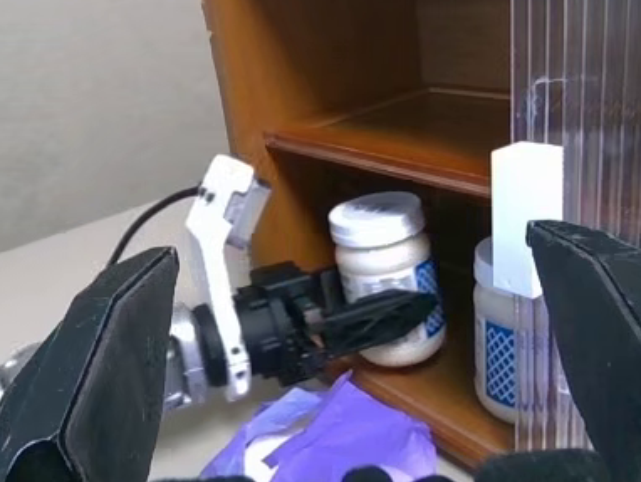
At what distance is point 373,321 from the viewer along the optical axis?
0.344 metres

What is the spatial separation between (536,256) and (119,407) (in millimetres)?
69

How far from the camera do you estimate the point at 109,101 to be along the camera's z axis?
847mm

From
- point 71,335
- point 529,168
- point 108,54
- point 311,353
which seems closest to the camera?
point 71,335

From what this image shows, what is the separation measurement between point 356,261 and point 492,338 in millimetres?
80

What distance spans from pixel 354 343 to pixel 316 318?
0.082 feet

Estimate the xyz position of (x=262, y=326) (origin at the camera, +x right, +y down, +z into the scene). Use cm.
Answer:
(-2.9, 4.3, 33.3)

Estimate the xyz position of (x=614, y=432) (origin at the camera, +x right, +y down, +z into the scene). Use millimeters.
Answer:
(36, 23, 84)

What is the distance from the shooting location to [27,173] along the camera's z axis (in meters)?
0.806

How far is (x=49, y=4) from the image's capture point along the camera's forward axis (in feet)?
2.501

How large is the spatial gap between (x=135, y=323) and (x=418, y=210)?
0.279m

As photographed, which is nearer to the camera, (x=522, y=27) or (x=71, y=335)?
(x=71, y=335)

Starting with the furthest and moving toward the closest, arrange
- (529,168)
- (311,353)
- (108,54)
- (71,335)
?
(108,54) → (311,353) → (529,168) → (71,335)

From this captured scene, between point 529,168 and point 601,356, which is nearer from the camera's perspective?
point 601,356

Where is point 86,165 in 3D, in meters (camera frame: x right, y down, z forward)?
(-0.311, -0.100, 0.852)

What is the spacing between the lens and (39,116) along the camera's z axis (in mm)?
795

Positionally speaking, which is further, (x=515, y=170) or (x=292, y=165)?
(x=292, y=165)

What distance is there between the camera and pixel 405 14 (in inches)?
18.45

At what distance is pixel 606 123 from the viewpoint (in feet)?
0.765

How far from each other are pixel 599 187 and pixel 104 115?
0.733m

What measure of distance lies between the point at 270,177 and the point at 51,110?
51.0 cm

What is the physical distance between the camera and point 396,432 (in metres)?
0.276

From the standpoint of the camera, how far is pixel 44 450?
0.067m
